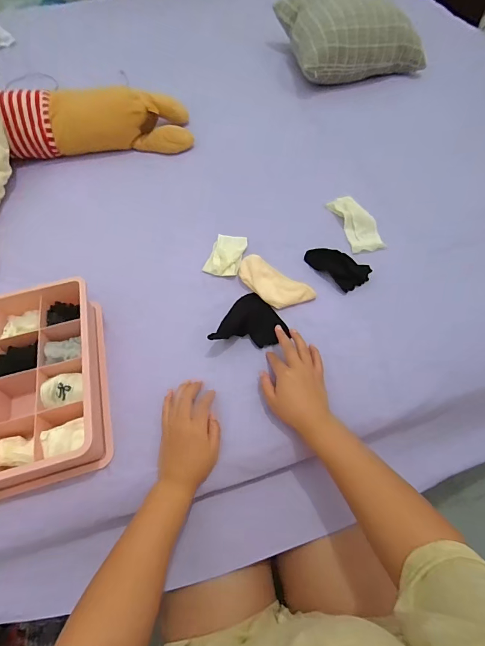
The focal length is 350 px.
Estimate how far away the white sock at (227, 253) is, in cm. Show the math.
Endpoints: (232, 236), (218, 276)
Physical size ≈ 8.5 cm
Apparent size = √((232 − 218)² + (276 − 236)²) = 42 px
Depth = focal length × physical size ÷ apparent size = 350 × 8.5 ÷ 42 = 70.8 cm
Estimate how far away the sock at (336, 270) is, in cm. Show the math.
Endpoints: (305, 252), (365, 283)
Physical size ≈ 12.6 cm
Apparent size = √((365 − 305)² + (283 − 252)²) = 68 px
Depth = focal length × physical size ÷ apparent size = 350 × 12.6 ÷ 68 = 64.9 cm
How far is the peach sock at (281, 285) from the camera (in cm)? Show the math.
Endpoints: (242, 258), (312, 300)
Physical size ≈ 14.8 cm
Apparent size = √((312 − 242)² + (300 − 258)²) = 82 px
Depth = focal length × physical size ÷ apparent size = 350 × 14.8 ÷ 82 = 63.2 cm
